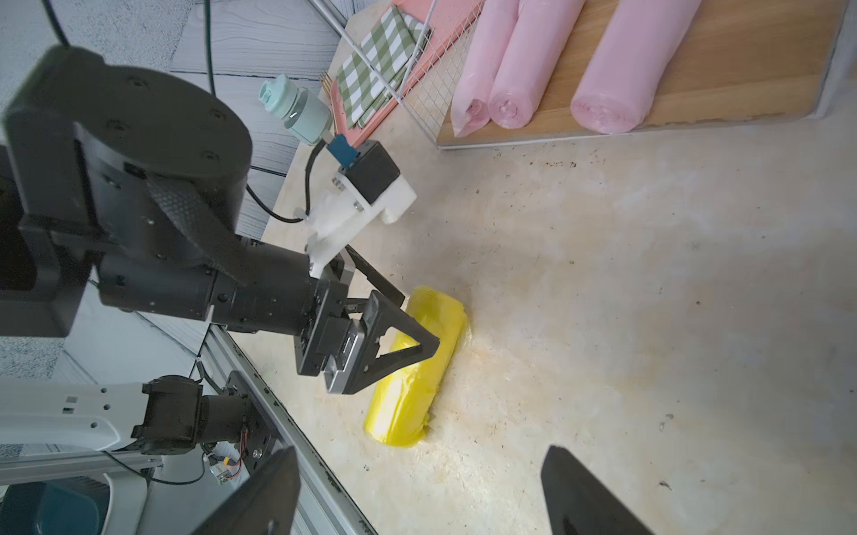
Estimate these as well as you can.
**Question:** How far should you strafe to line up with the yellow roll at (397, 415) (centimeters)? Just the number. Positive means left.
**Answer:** 2

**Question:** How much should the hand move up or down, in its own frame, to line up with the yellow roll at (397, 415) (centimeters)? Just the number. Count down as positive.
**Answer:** 12

